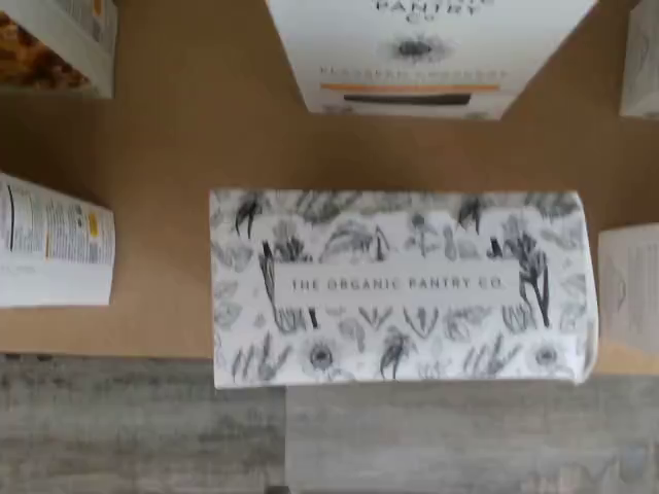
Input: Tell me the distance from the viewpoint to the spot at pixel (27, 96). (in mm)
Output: Around 394 mm
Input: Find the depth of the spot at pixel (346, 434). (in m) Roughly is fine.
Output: Around 0.45 m
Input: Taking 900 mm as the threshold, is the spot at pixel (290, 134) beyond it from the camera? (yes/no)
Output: No
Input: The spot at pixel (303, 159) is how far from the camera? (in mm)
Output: Around 387 mm
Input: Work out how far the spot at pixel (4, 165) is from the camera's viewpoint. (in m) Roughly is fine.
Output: Around 0.39 m
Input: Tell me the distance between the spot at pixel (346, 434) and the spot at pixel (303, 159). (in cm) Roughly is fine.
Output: Around 20 cm
